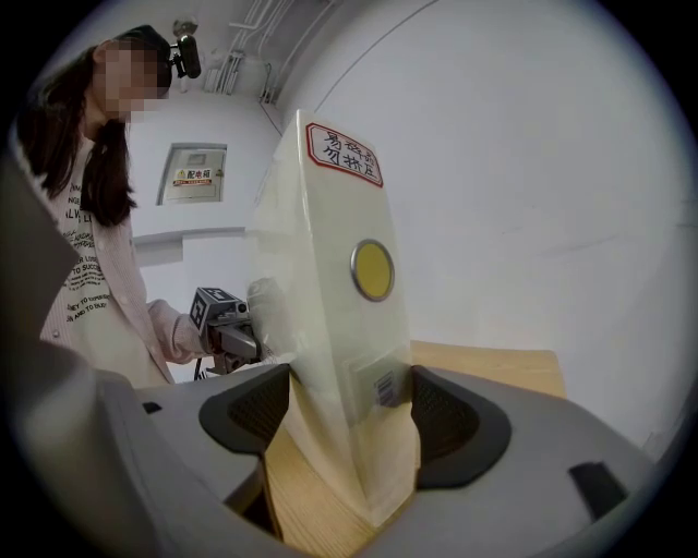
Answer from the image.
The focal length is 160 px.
> what is distance between the red-bordered label located at [344, 153] and the point at [458, 315]
Give it in cm.
About 51.8 cm
> what is distance between the point at [452, 306] and the yellow disc located at [374, 269]
Give it in cm.
About 47.3 cm
> what is distance between the point at [424, 259] and the point at [343, 157]
Give it in cm.
About 47.1 cm
